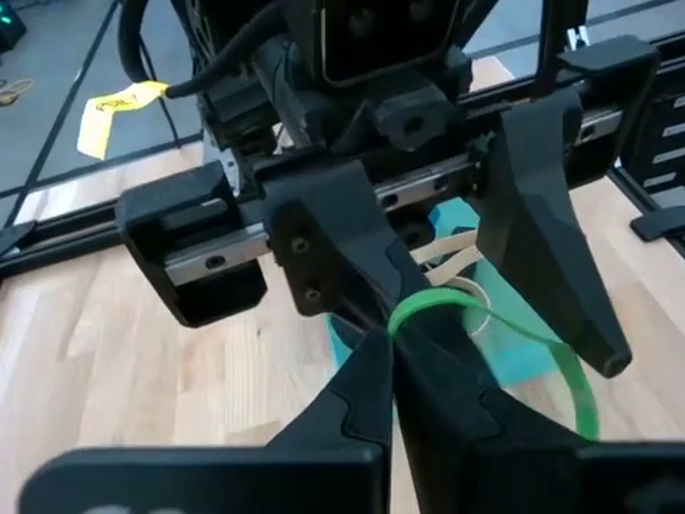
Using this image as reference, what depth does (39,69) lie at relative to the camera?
11.728 feet

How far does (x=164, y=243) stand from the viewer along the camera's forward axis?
0.474 feet

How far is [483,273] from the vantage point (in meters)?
0.429

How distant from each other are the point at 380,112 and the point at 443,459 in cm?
10.6

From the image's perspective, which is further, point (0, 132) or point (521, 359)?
point (0, 132)

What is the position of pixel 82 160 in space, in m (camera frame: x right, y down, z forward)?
(-1.400, -0.518, 2.483)

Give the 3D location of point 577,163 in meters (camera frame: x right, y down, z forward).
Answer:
(0.096, -0.038, 0.188)

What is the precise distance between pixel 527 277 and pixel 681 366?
0.287m

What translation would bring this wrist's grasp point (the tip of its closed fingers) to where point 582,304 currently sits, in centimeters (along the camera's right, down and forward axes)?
(5.0, -0.8, 0.6)

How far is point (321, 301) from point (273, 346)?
0.287 m

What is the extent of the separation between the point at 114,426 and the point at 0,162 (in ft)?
9.769

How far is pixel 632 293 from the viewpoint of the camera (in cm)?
38.3

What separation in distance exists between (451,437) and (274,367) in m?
0.366

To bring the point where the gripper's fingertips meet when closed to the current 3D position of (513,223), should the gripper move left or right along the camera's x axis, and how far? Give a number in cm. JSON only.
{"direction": "right", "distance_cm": 4.2}

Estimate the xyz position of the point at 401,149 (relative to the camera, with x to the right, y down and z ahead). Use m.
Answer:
(0.020, -0.035, 0.152)

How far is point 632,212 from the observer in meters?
0.438

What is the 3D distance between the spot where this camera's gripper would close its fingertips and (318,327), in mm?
327

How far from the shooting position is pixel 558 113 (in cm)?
13.8

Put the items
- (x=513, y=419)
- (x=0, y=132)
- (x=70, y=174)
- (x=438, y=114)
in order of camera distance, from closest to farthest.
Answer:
(x=513, y=419) → (x=438, y=114) → (x=70, y=174) → (x=0, y=132)

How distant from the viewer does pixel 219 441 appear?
37.9 cm

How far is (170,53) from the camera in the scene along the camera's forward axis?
301.7cm

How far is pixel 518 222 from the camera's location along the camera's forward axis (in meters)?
0.138

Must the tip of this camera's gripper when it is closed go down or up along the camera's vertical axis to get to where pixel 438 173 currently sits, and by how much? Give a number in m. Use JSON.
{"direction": "up", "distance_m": 0.049}

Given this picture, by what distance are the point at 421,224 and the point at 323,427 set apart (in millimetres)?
127

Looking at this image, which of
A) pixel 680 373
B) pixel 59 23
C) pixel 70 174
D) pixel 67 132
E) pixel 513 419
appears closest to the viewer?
pixel 513 419

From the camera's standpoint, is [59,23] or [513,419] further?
[59,23]

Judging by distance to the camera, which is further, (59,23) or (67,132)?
(59,23)
